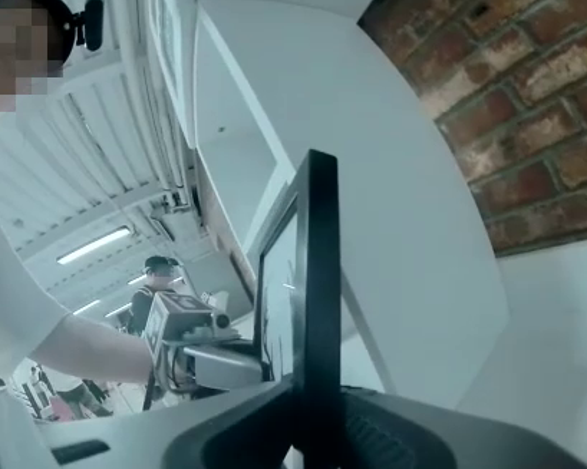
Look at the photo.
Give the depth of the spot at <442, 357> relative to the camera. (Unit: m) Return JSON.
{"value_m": 0.133}
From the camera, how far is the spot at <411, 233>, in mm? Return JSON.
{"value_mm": 156}
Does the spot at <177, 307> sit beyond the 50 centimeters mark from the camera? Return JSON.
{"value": false}
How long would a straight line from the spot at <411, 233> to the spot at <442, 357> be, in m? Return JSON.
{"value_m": 0.106}
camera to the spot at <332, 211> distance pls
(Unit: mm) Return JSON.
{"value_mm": 108}
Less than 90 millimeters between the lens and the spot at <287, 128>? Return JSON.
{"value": false}
